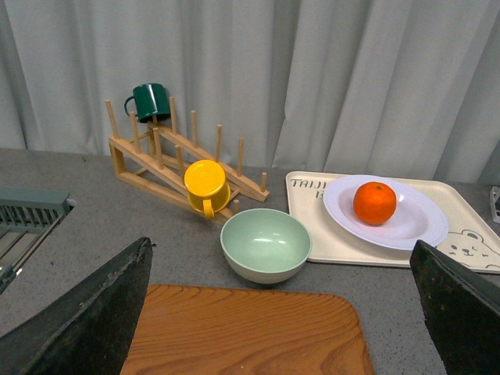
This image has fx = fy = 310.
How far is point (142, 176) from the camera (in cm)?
69.6
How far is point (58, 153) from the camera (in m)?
0.771
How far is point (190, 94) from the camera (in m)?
0.687
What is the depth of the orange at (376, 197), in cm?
56.2
